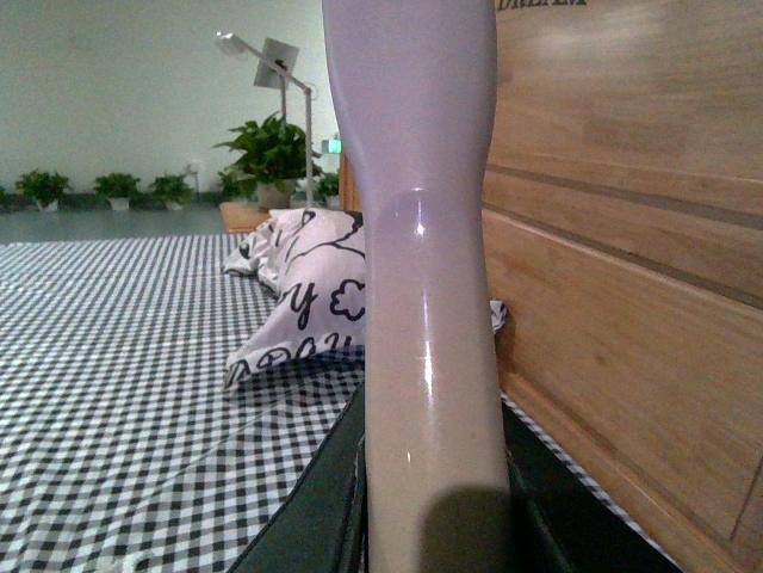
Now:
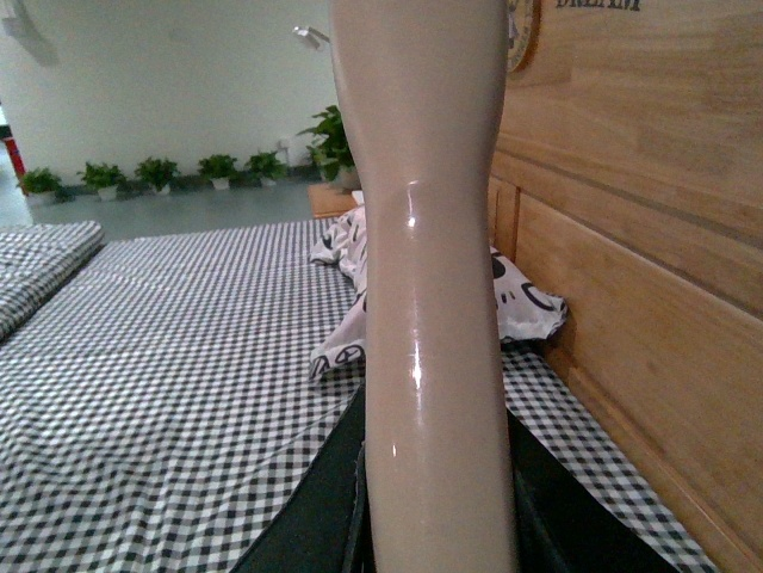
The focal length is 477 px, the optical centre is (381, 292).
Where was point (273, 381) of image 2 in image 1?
[180, 392]
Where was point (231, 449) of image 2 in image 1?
[123, 470]
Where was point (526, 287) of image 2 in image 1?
hidden
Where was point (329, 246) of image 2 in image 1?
[246, 255]
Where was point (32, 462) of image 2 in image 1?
out of view
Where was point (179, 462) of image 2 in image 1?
[50, 489]
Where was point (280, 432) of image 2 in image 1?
[188, 448]
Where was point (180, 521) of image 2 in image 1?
[44, 564]
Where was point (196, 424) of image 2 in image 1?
[76, 442]
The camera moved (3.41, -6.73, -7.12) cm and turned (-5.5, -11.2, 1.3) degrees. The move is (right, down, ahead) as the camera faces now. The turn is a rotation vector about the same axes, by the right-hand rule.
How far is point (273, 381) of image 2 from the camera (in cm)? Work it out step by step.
Match in image 1: (180, 392)
Lens distortion: small
Corrected for the turn = (180, 392) rotated by (5.5, 11.2, -1.3) degrees = (286, 344)
Shift in y = 344 − 381 = -37 px
Pixels from centre = 344 − 292 = 52 px
Depth = (focal length × move down − pixels from centre × move ahead) ÷ shift = (477 × (-6.73) − 52 × (-7.12)) ÷ (-37) = (-3210.21 − (-370.24)) ÷ (-37) = -2839.97 ÷ (-37) = 76.8 cm
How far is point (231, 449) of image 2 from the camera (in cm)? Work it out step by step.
Match in image 1: (123, 470)
Lens distortion: small
Corrected for the turn = (123, 470) rotated by (5.5, 11.2, -1.3) degrees = (242, 412)
Shift in y = 412 − 449 = -37 px
Pixels from centre = 412 − 292 = 120 px
Depth = (focal length × move down − pixels from centre × move ahead) ÷ shift = (477 × (-6.73) − 120 × (-7.12)) ÷ (-37) = (-3210.21 − (-854.4)) ÷ (-37) = -2355.81 ÷ (-37) = 63.7 cm
